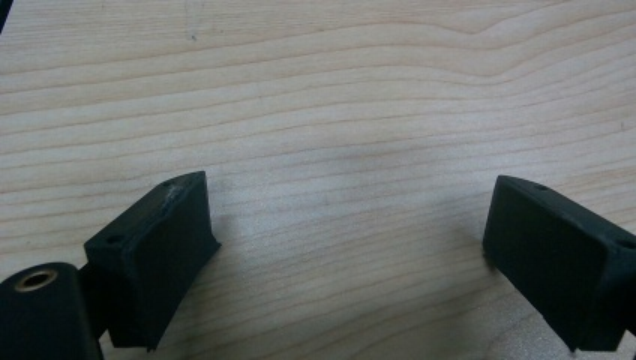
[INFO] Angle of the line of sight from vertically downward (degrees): 26 deg
